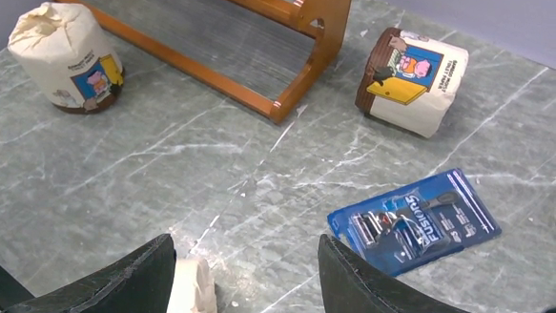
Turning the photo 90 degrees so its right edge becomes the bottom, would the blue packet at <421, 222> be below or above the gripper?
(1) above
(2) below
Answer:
2
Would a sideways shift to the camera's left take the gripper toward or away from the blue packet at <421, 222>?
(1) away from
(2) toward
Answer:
1
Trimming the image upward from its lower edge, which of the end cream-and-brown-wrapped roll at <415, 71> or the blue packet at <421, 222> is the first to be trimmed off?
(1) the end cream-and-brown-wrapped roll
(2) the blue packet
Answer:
2
